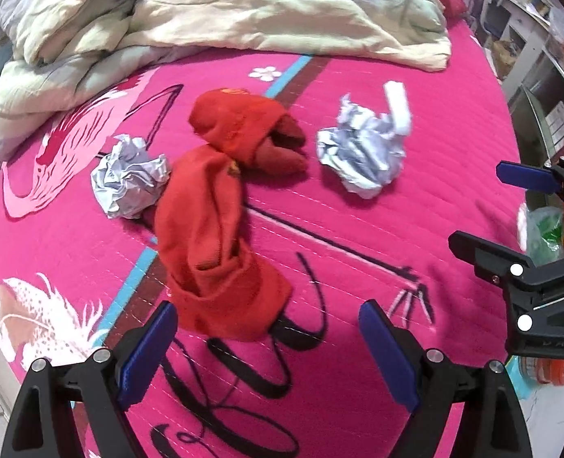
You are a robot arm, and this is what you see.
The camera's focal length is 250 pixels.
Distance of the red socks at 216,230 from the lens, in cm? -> 13.6 cm
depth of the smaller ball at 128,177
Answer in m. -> 0.138 m
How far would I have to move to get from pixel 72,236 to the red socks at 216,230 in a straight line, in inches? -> 6.5 in
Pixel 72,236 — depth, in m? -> 0.175 m
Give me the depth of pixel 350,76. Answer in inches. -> 9.4 in
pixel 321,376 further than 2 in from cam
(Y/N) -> Y
